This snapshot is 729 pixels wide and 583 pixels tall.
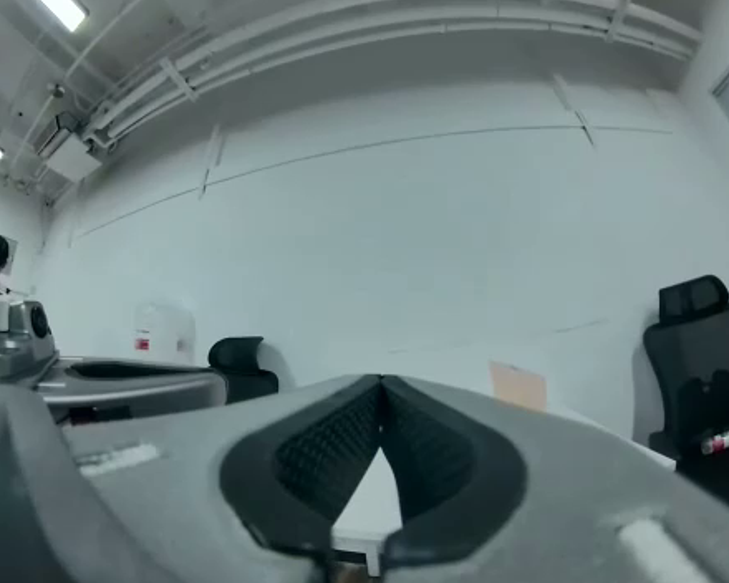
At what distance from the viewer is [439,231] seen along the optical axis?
1.081 meters

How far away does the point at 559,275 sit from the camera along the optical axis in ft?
3.054

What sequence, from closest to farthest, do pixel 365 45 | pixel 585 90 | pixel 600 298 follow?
pixel 600 298
pixel 585 90
pixel 365 45

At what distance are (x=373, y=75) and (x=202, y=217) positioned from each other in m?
1.508

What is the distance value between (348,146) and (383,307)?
36.17 inches

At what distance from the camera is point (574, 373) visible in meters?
0.860

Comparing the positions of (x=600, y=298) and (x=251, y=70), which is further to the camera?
(x=251, y=70)

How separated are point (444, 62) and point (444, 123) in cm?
66.1

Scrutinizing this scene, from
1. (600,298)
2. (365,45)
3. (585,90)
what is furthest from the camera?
(365,45)

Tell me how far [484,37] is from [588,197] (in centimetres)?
157.3

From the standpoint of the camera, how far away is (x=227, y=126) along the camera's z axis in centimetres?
154.0

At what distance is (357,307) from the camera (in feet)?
3.662

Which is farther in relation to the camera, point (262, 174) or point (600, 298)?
point (262, 174)

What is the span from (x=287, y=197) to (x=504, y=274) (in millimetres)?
1171

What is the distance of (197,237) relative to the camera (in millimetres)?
1388

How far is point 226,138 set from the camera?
1.513 metres

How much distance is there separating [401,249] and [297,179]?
72.8 centimetres

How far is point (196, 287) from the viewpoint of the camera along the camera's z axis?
1.328 meters

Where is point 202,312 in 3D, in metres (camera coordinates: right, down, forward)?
(-0.900, 0.139, 1.291)

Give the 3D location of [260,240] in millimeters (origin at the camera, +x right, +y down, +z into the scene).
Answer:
(-561, -259, 1278)

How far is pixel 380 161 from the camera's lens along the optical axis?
119.9 centimetres

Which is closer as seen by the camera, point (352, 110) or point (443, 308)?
point (443, 308)

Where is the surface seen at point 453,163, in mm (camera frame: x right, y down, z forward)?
(453, -647, 1111)
